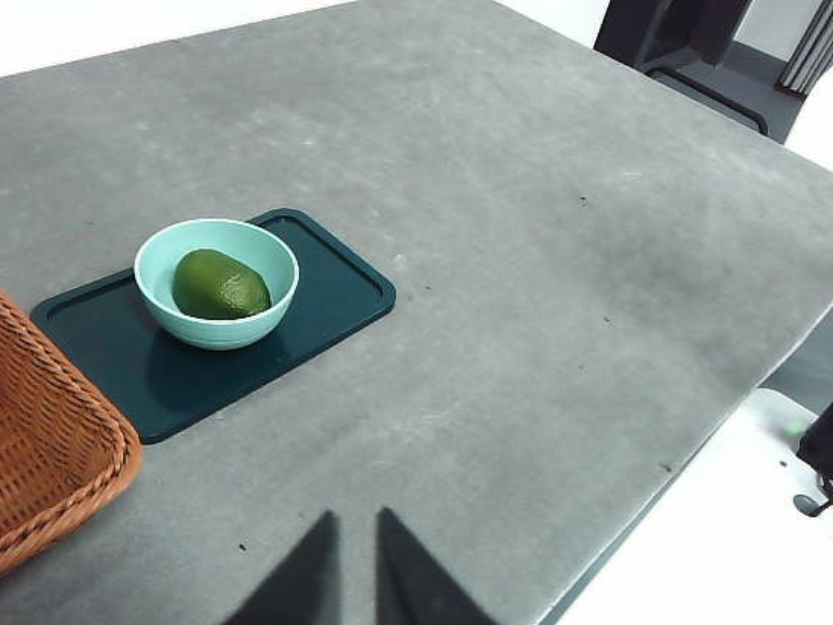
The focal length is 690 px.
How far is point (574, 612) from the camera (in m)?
0.44
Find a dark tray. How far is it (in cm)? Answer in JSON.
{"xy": [167, 383], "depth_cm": 50.8}
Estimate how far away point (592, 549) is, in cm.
46.4
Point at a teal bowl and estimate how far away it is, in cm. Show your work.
Position in the image: (245, 241)
Edge pixels: (137, 284), (296, 284)
Size in pixels = 296 - 137 = 159 px
True size: about 11.8 cm
Depth = focal length * true size / size in pixels = 690 * 11.8 / 159 = 51.2 cm
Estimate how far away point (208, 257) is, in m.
0.54
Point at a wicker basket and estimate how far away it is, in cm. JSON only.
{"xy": [35, 451], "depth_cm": 44.7}
